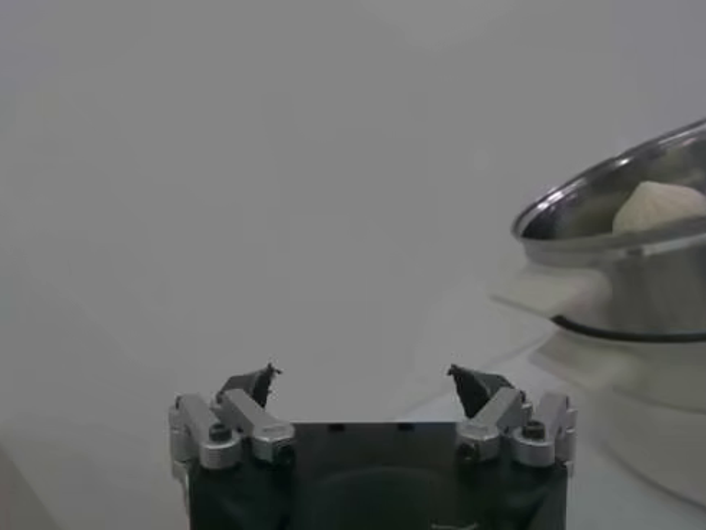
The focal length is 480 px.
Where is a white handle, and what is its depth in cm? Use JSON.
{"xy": [545, 291], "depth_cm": 31.3}
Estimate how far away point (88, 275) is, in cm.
60.3
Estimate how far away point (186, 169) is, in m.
0.595
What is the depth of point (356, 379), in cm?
66.6
